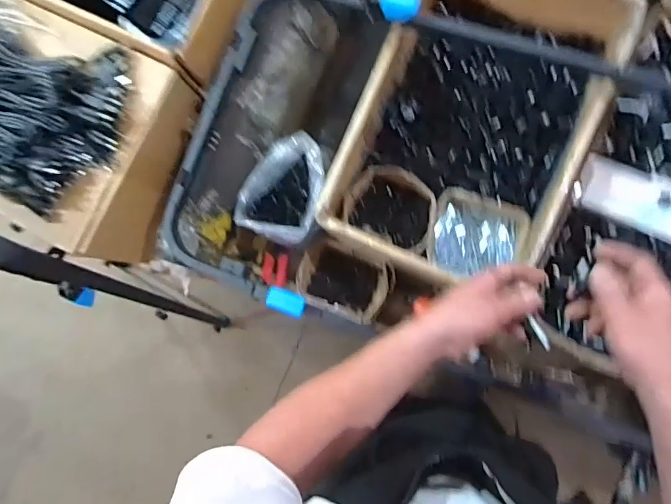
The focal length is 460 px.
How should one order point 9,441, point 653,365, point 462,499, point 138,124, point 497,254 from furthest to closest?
point 9,441, point 497,254, point 138,124, point 653,365, point 462,499

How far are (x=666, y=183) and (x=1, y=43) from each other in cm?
115.0

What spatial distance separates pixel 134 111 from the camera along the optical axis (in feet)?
2.40

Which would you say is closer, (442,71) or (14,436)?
(442,71)

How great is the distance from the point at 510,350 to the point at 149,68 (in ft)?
2.67

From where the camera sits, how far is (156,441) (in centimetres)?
178.5

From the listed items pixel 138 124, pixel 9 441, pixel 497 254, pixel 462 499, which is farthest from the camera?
pixel 9 441

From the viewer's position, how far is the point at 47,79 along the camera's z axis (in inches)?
27.98

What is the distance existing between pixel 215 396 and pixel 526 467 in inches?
54.63

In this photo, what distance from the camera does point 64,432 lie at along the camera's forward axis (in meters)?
1.73

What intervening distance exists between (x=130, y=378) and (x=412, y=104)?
4.935 ft

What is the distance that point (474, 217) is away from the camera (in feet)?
2.78

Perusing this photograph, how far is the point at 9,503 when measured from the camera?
5.625 ft

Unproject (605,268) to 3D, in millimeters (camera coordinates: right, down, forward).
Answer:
(295, 18, 498)

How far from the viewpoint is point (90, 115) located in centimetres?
70.2

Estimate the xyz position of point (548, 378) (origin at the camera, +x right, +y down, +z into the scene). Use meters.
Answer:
(0.410, 0.242, 0.874)

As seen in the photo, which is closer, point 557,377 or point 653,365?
point 653,365

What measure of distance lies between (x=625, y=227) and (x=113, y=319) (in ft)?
5.42

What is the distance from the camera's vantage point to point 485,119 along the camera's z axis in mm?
856

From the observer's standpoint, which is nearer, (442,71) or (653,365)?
(653,365)

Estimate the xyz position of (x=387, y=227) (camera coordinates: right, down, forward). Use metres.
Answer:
(0.097, -0.046, 0.851)

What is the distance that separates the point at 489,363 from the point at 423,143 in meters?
0.44

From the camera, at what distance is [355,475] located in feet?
1.74
